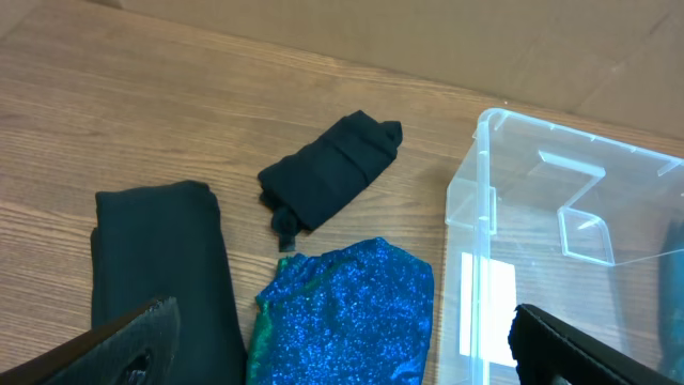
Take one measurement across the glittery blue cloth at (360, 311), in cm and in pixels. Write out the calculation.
Physical span ≈ 17.4 cm
Endpoints: (261, 311), (432, 311)
Span in pixels = 432 - 261 = 171 px
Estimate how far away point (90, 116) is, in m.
0.473
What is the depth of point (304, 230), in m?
0.437
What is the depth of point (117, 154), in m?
0.450
